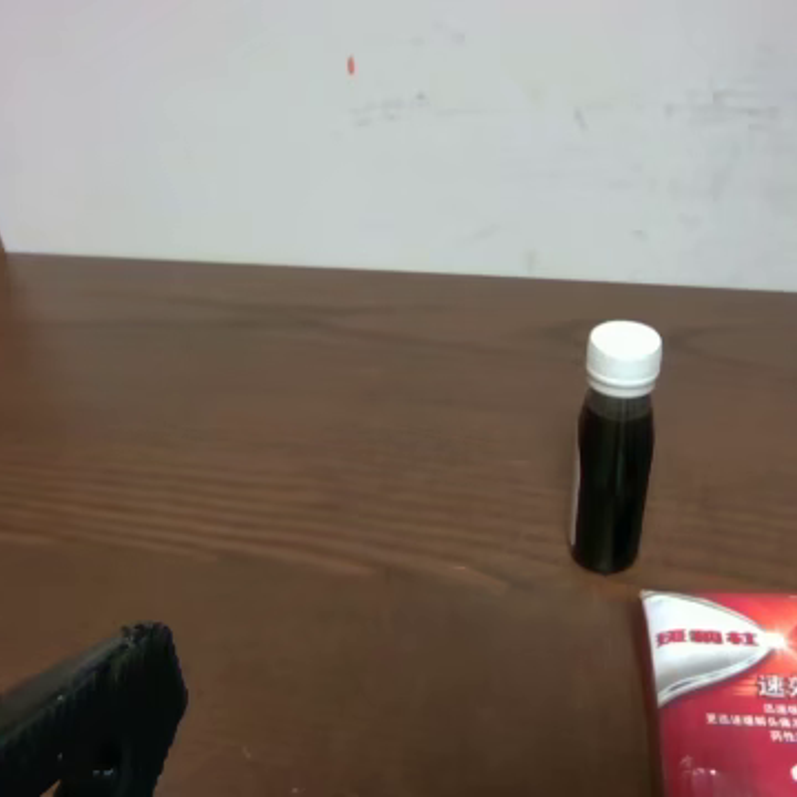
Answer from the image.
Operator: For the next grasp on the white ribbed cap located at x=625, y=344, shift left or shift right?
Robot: Right.
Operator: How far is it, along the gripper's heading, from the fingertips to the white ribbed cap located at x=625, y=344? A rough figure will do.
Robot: Around 20 centimetres.
